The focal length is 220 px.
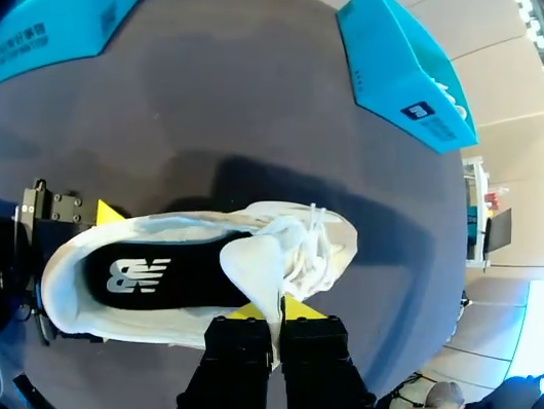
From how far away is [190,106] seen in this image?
0.708 feet

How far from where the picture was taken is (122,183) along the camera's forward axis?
0.592ft

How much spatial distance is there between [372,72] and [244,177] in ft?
0.919

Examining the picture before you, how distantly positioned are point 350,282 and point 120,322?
28.7cm

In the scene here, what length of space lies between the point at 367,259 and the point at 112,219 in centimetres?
33.0

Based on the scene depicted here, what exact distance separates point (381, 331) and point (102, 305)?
422 mm

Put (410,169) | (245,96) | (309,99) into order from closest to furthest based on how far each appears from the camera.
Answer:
(245,96), (309,99), (410,169)

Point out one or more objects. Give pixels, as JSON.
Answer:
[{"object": "tongue", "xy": [255, 266]}]

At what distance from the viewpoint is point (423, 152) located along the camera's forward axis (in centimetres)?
42.2

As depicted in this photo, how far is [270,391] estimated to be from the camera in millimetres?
217

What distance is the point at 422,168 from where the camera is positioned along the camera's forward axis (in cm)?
41.0

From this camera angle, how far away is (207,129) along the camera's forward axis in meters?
0.223

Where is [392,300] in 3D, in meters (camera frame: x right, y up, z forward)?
(0.225, -0.176, 0.329)

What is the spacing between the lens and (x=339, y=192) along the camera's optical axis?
0.289 metres

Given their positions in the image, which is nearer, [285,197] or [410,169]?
[285,197]

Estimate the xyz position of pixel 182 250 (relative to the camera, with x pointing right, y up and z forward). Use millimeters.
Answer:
(-73, -36, 162)

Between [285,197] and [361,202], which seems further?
[361,202]

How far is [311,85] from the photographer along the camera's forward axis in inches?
11.43
